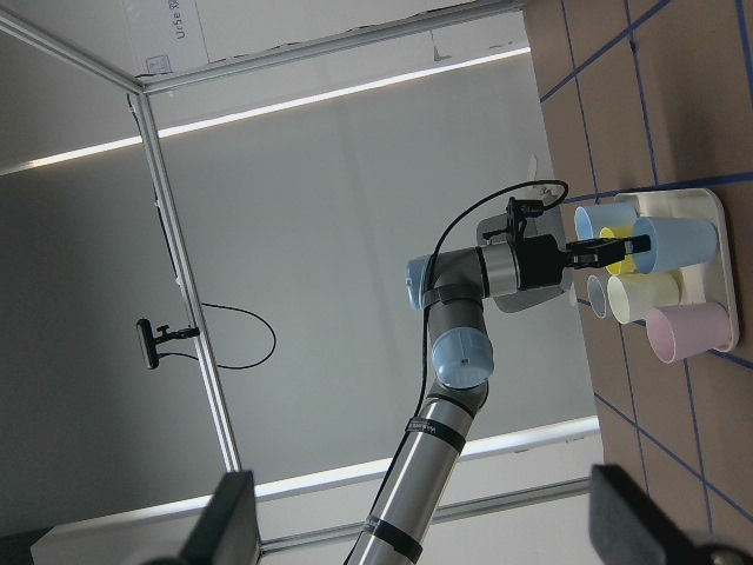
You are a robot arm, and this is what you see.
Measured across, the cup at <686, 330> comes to 6.4 cm.
